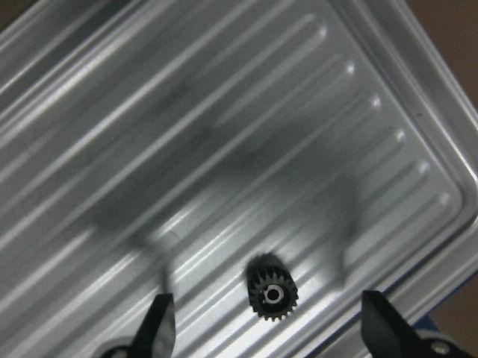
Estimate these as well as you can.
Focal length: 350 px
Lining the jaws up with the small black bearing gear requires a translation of 0.001 metres to the right and 0.014 metres up.
